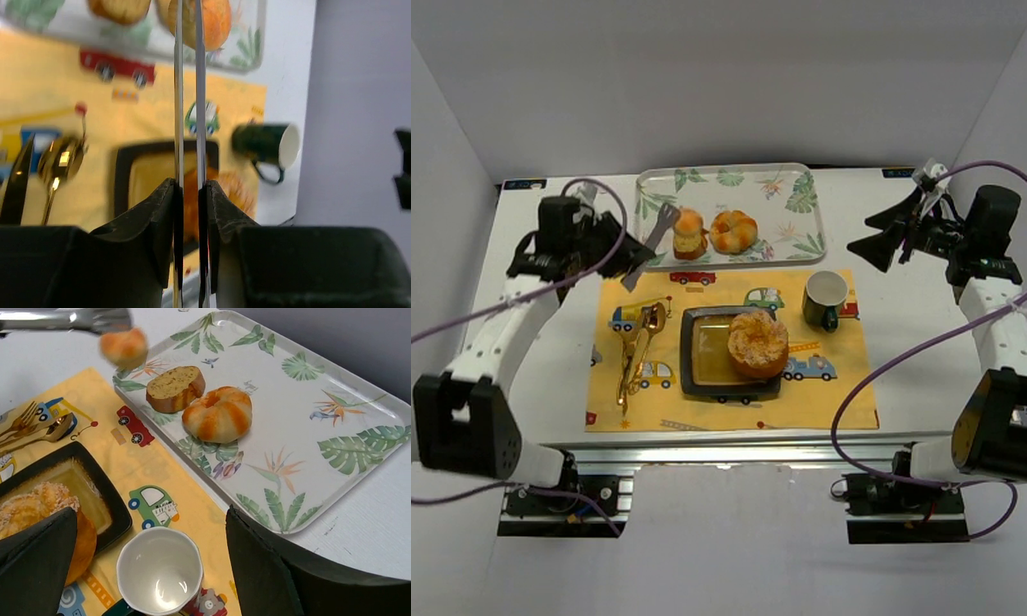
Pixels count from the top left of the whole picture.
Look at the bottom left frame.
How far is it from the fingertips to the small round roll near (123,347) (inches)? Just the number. 12.9
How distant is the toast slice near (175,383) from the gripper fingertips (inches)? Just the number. 16.7
